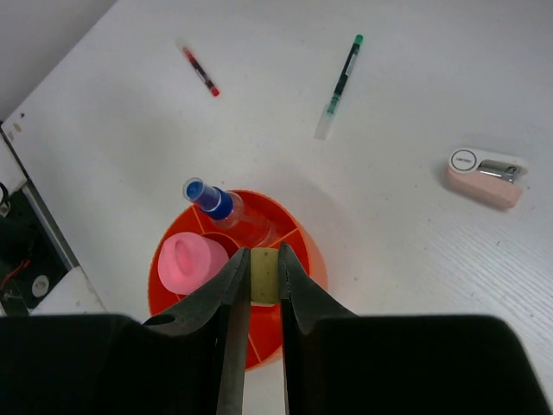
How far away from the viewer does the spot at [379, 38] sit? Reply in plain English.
About 41.2 centimeters.
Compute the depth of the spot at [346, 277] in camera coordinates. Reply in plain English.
33.8 centimeters from the camera.
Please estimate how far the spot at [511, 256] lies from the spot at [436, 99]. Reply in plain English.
That's roughly 17.6 centimeters.
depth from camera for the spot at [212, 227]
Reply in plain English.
I'd say 28.9 centimeters.
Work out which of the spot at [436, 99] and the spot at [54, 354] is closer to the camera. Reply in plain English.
Closer: the spot at [54, 354]
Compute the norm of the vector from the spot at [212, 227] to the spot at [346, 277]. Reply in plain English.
Around 14.2 centimeters.
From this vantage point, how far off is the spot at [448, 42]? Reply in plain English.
It's about 37.9 centimeters away.
